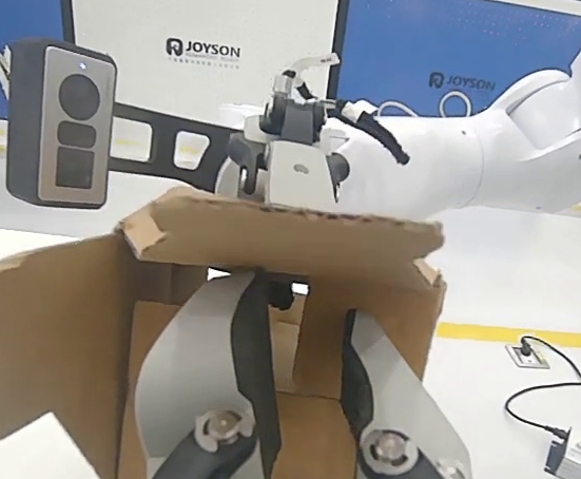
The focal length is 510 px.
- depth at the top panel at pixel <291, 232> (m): 0.104
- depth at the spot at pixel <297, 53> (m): 2.928
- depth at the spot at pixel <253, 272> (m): 0.123
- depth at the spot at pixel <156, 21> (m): 2.863
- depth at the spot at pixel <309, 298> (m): 0.131
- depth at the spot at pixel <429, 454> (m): 0.081
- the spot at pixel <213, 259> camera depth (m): 0.119
